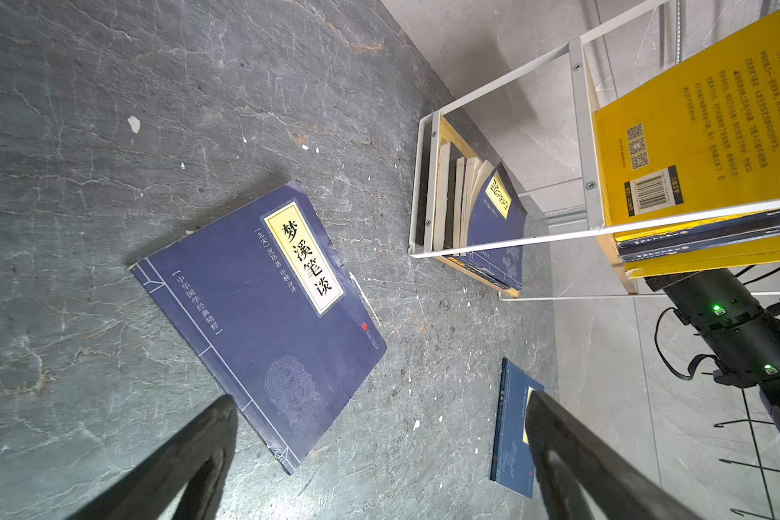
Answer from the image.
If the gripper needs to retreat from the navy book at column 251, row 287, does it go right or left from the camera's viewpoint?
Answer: right
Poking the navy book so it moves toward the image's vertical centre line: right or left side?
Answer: left
